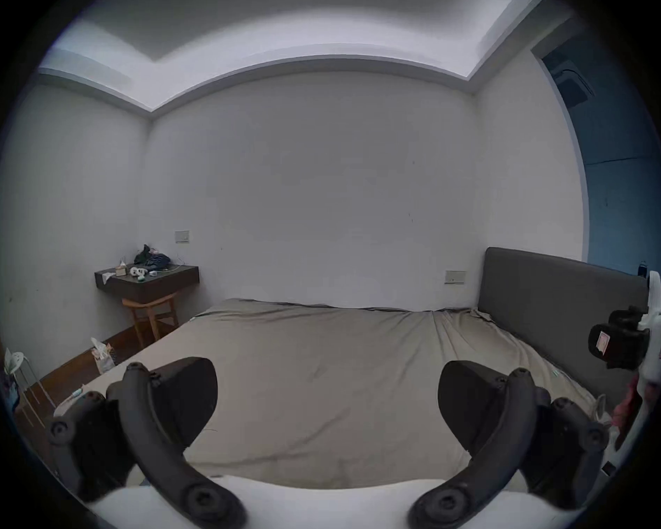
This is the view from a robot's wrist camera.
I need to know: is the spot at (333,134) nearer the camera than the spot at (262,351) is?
nope
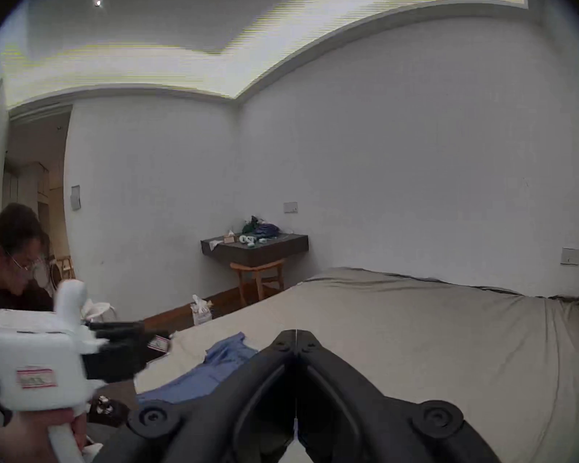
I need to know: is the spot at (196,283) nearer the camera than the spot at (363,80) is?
nope
